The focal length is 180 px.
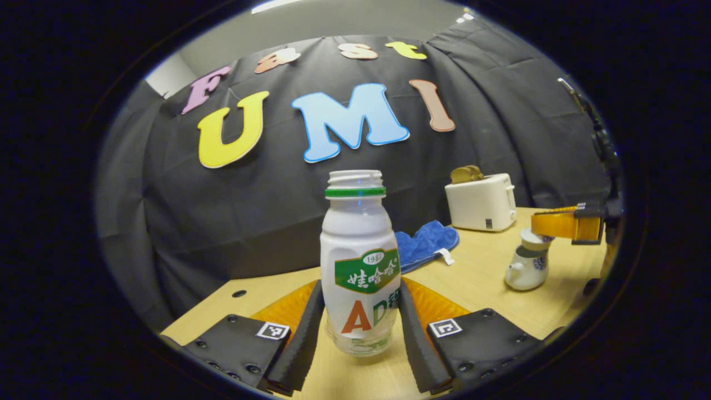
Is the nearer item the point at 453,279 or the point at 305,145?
the point at 453,279

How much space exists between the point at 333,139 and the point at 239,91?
0.56 m

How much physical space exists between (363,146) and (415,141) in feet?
0.68

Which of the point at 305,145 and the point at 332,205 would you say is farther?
the point at 305,145

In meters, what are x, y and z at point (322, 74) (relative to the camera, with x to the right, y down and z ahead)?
(-0.145, -0.625, 0.560)

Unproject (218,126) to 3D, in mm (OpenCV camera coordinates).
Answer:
(-571, -363, 502)

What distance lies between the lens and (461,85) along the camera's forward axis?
61.1 cm

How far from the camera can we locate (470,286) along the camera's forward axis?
237 millimetres

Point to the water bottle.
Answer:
[359,260]

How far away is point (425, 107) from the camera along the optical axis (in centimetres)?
62.4

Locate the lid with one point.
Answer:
(534,239)

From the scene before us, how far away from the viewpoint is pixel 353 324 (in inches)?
3.79

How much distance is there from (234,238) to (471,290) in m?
0.70

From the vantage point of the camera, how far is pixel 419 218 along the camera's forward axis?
60.5cm

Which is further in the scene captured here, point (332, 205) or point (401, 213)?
point (401, 213)

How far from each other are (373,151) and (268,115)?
430 mm

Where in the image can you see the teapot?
[524,267]

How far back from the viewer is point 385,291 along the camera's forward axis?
3.94 inches

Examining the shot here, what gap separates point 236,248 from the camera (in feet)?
1.71

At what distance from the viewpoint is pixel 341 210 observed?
0.10 metres
